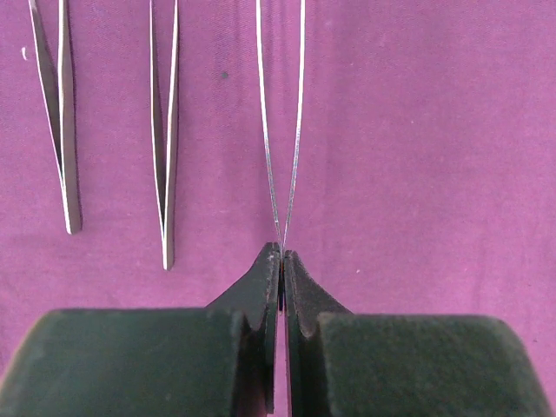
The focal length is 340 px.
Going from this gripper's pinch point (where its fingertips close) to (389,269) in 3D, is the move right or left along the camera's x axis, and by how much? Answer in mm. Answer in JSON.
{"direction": "right", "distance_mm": 58}

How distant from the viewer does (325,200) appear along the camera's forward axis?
0.176 m

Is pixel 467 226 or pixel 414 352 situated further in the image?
pixel 467 226

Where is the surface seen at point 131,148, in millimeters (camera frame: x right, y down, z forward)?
(-77, -32, 172)

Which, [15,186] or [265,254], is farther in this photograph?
[15,186]

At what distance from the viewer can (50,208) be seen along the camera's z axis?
179 millimetres

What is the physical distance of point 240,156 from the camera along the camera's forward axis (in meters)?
0.172

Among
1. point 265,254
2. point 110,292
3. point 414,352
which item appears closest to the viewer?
point 414,352

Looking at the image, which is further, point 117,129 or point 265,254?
point 117,129

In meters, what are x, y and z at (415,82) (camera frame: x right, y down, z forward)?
(0.064, -0.063, 0.164)

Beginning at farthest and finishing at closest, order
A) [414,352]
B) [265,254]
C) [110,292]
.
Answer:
[110,292], [265,254], [414,352]

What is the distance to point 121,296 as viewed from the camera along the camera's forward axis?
188 mm

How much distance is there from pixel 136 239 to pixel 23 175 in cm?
6.7

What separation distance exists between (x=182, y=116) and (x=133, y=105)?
0.081 ft

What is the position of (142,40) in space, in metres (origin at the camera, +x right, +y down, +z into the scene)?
(-0.068, -0.083, 0.162)

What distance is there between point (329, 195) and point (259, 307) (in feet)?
0.340

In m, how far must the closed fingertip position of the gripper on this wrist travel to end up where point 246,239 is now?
0.036

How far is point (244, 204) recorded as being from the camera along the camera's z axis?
0.580ft

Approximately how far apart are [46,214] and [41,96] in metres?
0.060

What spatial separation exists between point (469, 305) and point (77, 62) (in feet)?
0.786

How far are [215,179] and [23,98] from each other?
104mm

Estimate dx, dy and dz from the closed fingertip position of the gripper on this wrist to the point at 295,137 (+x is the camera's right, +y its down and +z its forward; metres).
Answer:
(0.007, -0.055, 0.021)

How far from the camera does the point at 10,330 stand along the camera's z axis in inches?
7.58

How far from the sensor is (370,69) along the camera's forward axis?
163 mm

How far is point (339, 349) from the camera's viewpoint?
0.106ft

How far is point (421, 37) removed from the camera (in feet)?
0.524

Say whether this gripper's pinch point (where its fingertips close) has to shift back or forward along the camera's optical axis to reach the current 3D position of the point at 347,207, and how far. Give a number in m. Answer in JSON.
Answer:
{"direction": "forward", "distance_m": 0.027}
